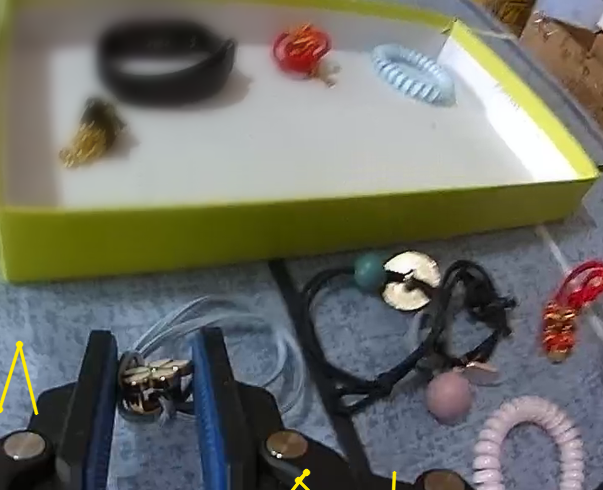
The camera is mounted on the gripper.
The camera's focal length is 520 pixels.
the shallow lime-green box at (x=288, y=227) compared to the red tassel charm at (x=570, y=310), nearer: The shallow lime-green box.
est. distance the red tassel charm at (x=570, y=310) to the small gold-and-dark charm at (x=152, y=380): 18.3 cm.
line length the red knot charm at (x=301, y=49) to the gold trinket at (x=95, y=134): 13.1 cm.
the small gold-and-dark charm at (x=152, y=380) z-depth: 11.9 cm.
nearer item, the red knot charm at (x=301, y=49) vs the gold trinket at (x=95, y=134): The gold trinket.
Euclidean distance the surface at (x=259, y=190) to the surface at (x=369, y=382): 8.5 cm.
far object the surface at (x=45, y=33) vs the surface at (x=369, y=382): The surface at (x=45, y=33).
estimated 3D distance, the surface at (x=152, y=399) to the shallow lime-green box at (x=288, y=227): 6.9 cm.
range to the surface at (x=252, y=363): 15.3 cm.
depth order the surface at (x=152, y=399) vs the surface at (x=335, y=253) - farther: The surface at (x=335, y=253).
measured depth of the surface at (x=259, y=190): 19.8 cm.
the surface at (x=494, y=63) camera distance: 29.9 cm.
